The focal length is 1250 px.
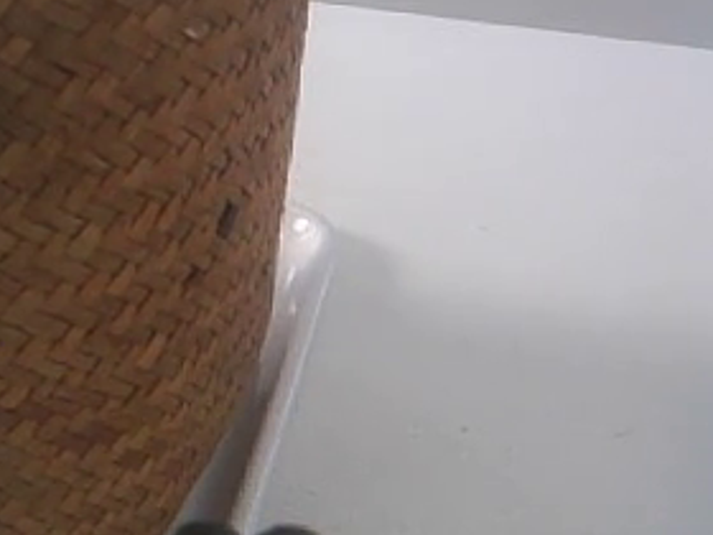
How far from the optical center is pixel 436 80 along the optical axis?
2.156 ft

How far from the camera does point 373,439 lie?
40.3 cm

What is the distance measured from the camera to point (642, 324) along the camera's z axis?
47.6 cm

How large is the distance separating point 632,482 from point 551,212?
0.562 ft

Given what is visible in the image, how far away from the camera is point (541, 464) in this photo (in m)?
0.40

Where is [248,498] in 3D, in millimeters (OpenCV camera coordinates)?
(-32, 68, 370)

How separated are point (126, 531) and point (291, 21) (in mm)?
135

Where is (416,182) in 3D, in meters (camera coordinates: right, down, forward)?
(0.026, -0.038, 0.558)

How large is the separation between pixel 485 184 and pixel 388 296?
10.8cm

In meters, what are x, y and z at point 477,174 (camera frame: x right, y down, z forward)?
(0.053, -0.041, 0.568)

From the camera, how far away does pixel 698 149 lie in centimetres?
61.2

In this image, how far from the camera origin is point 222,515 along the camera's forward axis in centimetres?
36.3

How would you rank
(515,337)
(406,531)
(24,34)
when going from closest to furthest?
(24,34), (406,531), (515,337)

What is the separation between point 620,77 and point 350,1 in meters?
0.19

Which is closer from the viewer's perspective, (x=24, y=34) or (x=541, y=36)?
(x=24, y=34)

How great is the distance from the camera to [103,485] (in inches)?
11.90

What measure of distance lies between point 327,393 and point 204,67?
0.582 ft

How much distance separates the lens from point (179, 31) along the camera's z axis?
25.3 centimetres

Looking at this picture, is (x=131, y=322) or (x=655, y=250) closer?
(x=131, y=322)

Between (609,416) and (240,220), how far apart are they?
0.17m

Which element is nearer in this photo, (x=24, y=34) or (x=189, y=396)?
(x=24, y=34)

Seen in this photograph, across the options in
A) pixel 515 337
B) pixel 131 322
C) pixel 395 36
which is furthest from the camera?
pixel 395 36

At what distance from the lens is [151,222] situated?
0.27 metres
